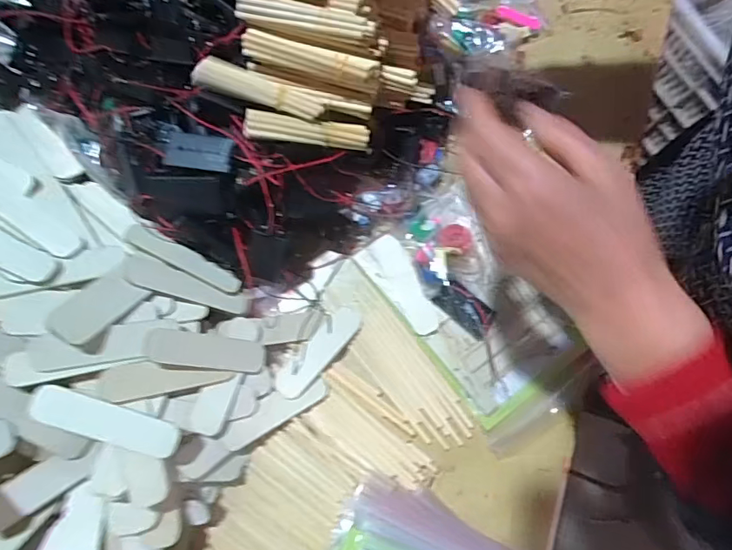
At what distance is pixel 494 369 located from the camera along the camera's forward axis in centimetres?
49.5

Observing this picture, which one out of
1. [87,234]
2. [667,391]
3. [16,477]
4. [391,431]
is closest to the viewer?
[667,391]

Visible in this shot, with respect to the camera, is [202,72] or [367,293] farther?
[367,293]

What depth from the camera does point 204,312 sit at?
1.462 ft

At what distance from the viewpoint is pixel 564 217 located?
0.265 m

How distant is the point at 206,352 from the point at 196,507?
0.127 metres

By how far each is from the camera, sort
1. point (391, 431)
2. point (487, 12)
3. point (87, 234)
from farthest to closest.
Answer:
point (487, 12) → point (391, 431) → point (87, 234)

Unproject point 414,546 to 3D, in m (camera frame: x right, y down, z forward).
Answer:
(0.036, 0.205, 0.388)

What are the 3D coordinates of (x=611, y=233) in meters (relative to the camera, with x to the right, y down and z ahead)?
(0.126, -0.021, 0.264)

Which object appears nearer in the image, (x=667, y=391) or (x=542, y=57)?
(x=667, y=391)

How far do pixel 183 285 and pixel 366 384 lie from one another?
190 millimetres

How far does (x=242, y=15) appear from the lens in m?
0.402

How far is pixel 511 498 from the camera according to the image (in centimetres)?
47.5

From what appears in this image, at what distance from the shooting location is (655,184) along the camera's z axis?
571 mm

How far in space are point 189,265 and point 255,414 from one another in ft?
0.472

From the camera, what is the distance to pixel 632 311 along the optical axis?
10.41 inches

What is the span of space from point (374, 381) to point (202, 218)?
0.217 m

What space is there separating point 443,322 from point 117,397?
291mm

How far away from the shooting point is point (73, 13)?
19.32 inches

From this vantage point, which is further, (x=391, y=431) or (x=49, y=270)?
(x=391, y=431)

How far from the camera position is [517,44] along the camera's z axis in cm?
56.7

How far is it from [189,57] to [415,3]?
0.223m

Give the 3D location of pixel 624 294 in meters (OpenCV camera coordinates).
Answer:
(0.133, 0.010, 0.265)
